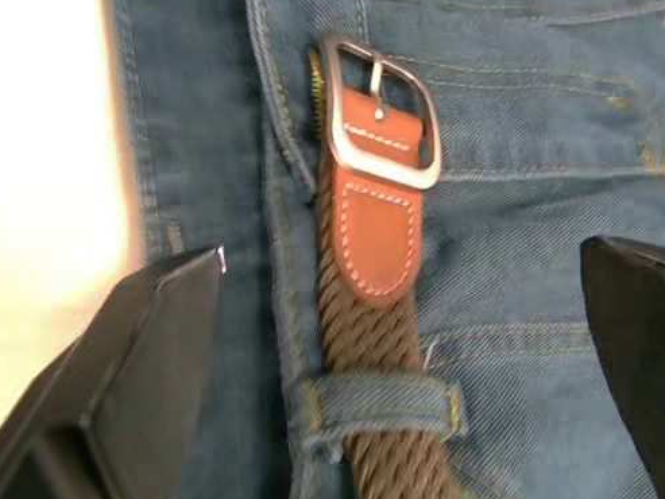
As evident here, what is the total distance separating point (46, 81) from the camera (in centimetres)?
13.3

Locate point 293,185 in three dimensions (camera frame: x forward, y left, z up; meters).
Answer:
(0.132, 0.010, 0.016)

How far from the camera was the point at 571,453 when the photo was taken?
0.158 meters

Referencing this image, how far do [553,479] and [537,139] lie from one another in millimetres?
110

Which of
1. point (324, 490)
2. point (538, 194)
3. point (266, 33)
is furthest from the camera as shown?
point (538, 194)

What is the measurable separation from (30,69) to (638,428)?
152 mm

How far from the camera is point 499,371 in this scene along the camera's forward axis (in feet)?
0.488

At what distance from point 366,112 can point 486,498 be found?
10.6 cm

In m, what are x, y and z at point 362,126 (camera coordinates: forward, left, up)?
(0.138, -0.008, 0.033)

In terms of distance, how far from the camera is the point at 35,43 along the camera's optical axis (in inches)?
5.27

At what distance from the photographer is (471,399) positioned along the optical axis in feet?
0.470

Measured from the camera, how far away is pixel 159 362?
7.3 centimetres

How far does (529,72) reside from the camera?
188 millimetres

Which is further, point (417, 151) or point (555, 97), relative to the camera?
point (555, 97)

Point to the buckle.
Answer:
(378, 130)

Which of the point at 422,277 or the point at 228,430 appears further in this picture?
the point at 422,277

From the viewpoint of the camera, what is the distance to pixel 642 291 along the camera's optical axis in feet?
0.251

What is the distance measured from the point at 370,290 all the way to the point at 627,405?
6.1 cm
